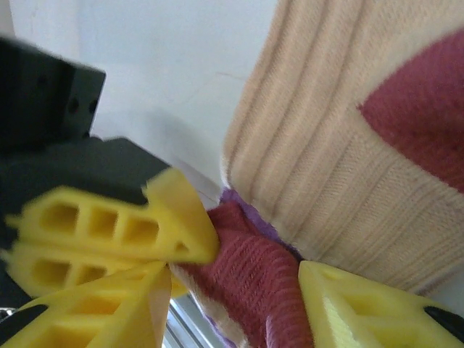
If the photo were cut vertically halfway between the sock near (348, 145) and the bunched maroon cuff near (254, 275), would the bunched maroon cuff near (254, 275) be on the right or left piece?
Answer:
Left.
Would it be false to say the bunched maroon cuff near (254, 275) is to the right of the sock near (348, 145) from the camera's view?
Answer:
Yes.
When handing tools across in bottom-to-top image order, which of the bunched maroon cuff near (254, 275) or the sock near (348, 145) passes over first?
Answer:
The bunched maroon cuff.
